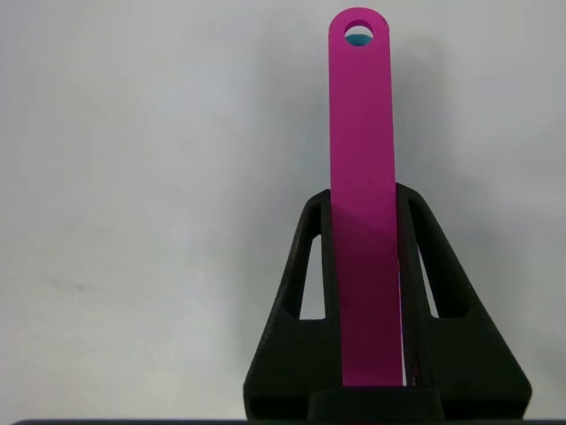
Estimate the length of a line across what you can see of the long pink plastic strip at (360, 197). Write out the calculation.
Physical span ≈ 2.0 cm
Opposite edges: (330, 198), (395, 196)
Span in pixels = √((395 - 330)² + (198 - 196)²) = 65 px
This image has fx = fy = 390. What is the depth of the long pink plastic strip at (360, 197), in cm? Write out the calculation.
Depth = focal length × physical span / span in pixels = 390 × 2.0 / 65 = 12.0 cm
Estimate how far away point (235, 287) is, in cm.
15.2
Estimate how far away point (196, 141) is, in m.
0.16
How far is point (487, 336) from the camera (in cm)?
8.0
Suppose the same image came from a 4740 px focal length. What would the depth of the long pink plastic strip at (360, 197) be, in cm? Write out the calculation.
Depth = focal length × physical span / span in pixels = 4740 × 2.0 / 65 = 145.8 cm
